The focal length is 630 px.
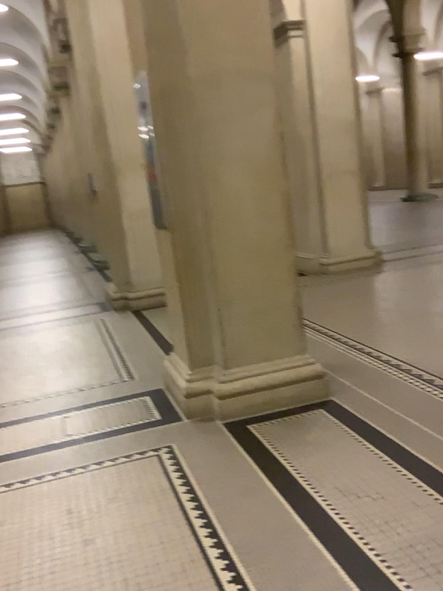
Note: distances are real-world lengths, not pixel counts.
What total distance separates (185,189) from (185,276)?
0.54 meters

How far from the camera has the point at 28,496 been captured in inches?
121

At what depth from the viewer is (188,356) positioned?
4.04m

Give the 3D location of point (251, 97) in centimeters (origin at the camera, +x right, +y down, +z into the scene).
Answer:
(17, -114, 365)

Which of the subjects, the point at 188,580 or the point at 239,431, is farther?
the point at 239,431

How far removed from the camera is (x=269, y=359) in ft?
12.8

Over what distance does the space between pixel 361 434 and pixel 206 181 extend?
1653 millimetres

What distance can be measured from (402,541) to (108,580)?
110 centimetres

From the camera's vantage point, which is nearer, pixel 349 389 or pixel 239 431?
pixel 239 431

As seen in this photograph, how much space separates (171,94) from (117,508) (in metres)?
2.27

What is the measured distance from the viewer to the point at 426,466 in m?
2.90

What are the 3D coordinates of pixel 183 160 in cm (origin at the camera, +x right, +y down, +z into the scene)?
(-23, -79, 367)

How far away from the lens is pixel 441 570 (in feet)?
7.14

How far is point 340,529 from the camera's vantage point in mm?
2488

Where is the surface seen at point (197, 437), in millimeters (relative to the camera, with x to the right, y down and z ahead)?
(-136, 808, 3602)

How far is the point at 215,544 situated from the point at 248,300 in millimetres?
1638

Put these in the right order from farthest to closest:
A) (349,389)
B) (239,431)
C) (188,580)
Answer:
(349,389), (239,431), (188,580)

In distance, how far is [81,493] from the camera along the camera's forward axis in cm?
306

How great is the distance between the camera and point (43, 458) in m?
3.54

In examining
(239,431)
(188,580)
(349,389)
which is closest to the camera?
(188,580)

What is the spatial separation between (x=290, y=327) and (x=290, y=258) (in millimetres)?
422

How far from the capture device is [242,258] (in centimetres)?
377
